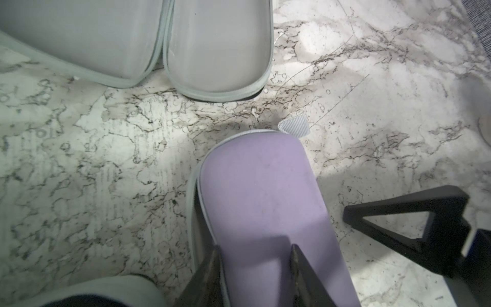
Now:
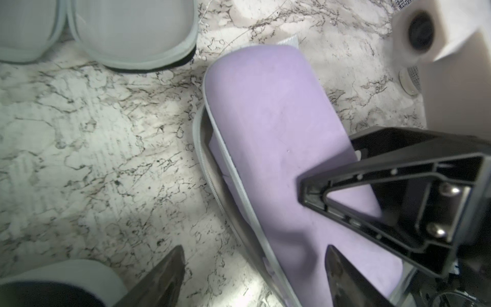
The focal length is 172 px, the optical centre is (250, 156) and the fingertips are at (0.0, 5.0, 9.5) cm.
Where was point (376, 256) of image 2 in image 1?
out of view
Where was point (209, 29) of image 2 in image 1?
[274, 63]
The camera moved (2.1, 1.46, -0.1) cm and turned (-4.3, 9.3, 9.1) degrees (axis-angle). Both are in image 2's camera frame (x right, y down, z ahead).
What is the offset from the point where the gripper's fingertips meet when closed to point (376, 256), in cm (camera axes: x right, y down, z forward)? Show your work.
In image 1: out of view, so can't triangulate
Depth by eye ≈ 10.5 cm
Right of the camera ≈ 7.7 cm
Down from the camera ≈ 5.7 cm
Offset = (right, down, depth) - fingertips = (7.7, 5.7, 10.5) - (0.0, 5.0, 9.5) = (7.7, 0.7, 1.0) cm
Is that point where the fingertips would close? no
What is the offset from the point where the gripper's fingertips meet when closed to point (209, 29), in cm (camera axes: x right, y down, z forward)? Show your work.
In image 1: (274, 63)
Lens distortion: small
Without the rotation = (274, 63) rotated by (4.3, -9.3, -9.1) degrees = (230, 45)
Disparity in x = 230 - 209 = 21 px
Pixels from centre = 230 - 250 = -20 px
Depth = (focal length · move right - pixels from centre · move ahead) / disparity = (172 · 2.1 - (-20) · (-0.1)) / 21 = (361.2 - 2) / 21 = 359.2 / 21 = 17.1 cm
Right of the camera ≈ -4.1 cm
Down from the camera ≈ -11.9 cm
Offset = (right, down, depth) - fingertips = (-4.1, -11.9, 17.1) - (0.0, 5.0, 9.5) = (-4.1, -16.9, 7.6) cm
Is that point where the fingertips would close? no
